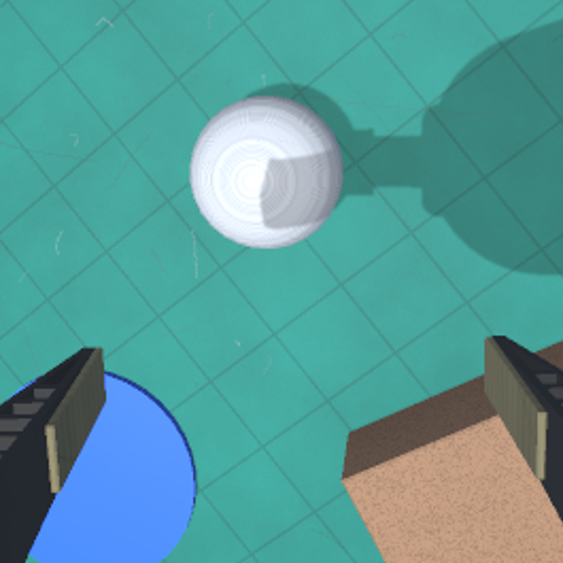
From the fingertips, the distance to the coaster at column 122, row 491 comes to 9 inches.
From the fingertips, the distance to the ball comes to 4 inches.
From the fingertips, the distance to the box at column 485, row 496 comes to 6 inches.
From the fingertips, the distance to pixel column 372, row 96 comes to 7 inches.
